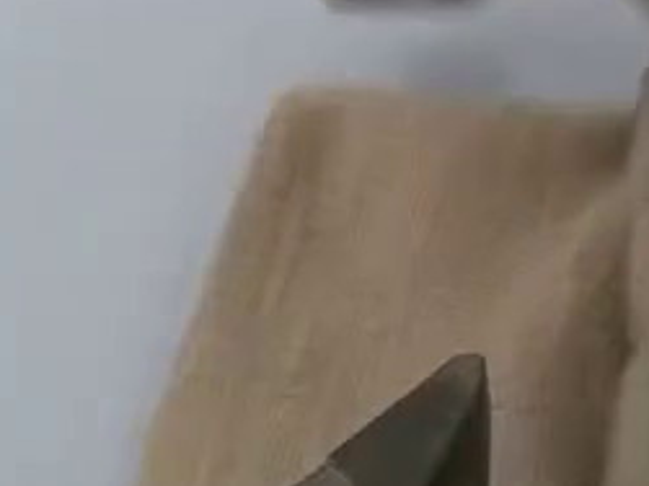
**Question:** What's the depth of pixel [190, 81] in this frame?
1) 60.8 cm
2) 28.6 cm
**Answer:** 2)

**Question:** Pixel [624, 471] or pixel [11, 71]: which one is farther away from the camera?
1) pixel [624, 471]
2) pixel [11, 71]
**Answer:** 2)

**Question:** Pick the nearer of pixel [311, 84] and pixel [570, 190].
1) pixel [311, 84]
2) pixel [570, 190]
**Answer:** 2)

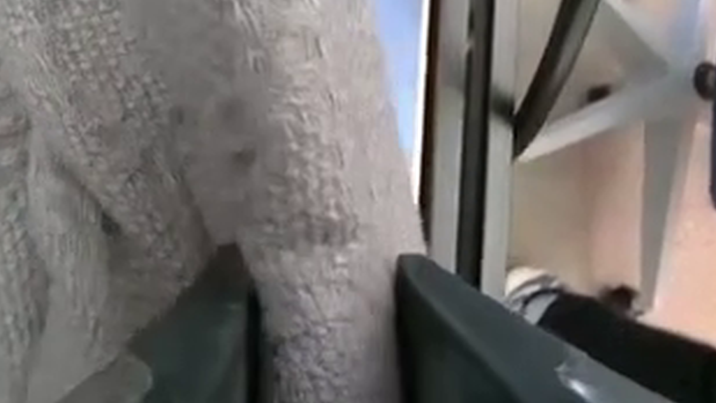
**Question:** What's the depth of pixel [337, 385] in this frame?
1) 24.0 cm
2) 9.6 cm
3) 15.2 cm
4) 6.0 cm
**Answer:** 2)

